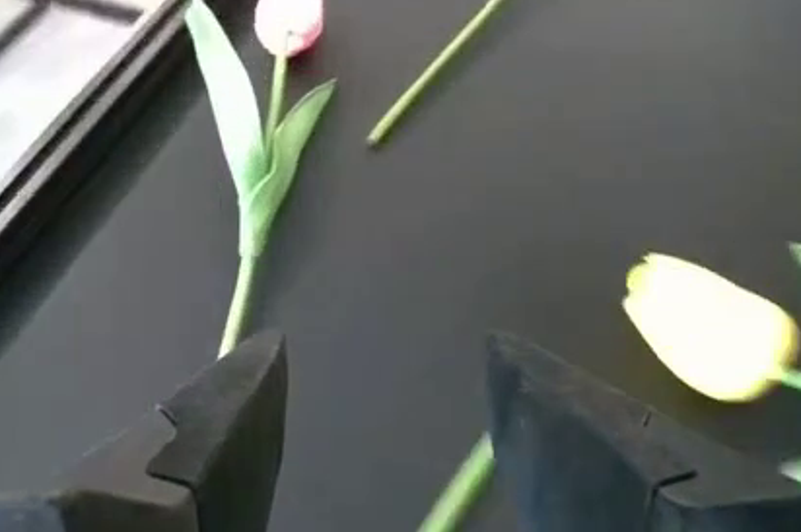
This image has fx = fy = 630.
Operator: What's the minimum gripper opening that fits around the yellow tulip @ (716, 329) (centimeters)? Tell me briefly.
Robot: From the image, the width of the yellow tulip @ (716, 329) is estimated at 3.1 cm.
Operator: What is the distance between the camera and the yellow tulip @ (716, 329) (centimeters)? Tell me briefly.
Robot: Along the camera's viewing axis, the yellow tulip @ (716, 329) is 17.7 cm out.
